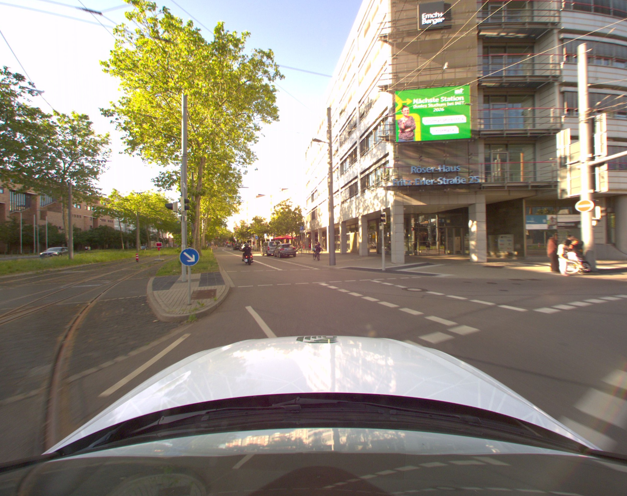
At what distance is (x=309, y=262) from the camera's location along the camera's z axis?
17.4m

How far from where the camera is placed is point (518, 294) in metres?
6.24

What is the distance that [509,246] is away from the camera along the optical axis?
725 inches

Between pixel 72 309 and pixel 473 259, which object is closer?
pixel 72 309

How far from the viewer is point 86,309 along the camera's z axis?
18.1 feet

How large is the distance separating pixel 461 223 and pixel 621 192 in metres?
9.34

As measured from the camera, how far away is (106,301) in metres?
6.28

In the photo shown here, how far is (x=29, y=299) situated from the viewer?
680cm

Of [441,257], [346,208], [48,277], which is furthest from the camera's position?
[346,208]

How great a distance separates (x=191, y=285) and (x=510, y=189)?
19.7m

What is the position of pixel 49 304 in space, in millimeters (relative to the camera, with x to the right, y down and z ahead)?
(-6336, 1346, 6004)

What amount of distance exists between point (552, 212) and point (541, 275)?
11.4 metres

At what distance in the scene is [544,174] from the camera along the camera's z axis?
1609cm

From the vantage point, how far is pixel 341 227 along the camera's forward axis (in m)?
28.4

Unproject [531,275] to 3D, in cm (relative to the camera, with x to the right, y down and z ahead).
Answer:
(869, 109, 988)

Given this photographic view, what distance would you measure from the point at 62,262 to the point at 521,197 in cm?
3454

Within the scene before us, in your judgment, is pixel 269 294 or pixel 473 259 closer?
pixel 269 294

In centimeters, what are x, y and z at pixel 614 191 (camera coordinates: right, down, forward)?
(2034, -380, 1666)

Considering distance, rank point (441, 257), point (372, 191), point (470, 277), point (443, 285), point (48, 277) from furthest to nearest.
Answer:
point (372, 191)
point (441, 257)
point (48, 277)
point (470, 277)
point (443, 285)

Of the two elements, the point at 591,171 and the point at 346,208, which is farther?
the point at 346,208

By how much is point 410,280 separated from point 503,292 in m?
2.82

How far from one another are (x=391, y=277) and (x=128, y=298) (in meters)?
8.29

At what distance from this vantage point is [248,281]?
851 cm
